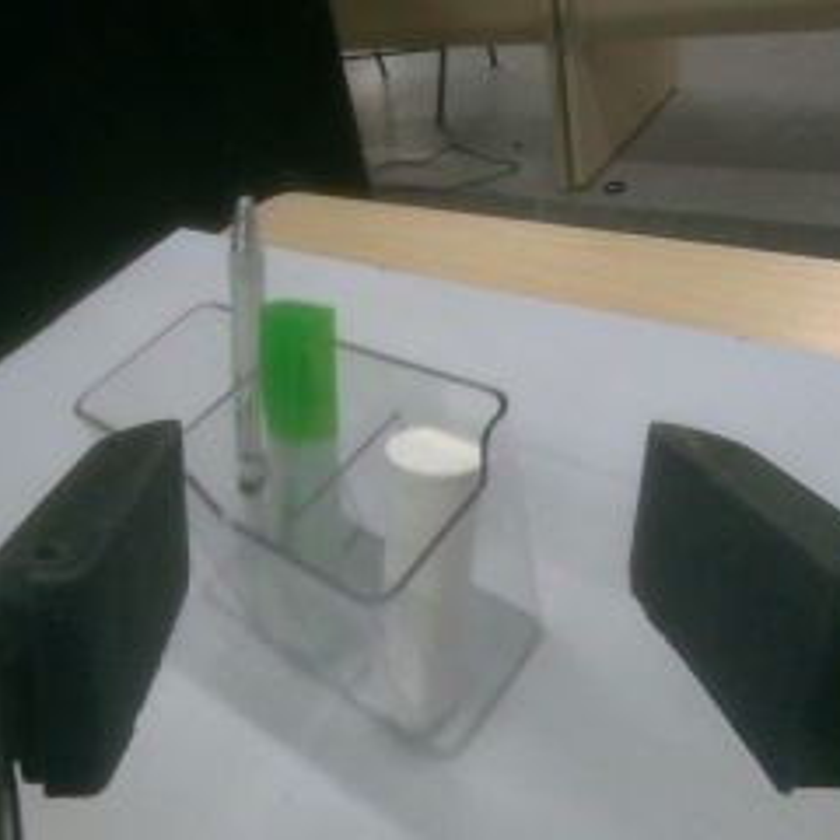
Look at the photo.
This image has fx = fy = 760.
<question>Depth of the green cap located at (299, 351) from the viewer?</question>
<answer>22.2cm</answer>
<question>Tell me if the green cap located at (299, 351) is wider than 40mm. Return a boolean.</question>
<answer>false</answer>
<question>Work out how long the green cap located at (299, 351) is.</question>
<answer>4.1cm</answer>
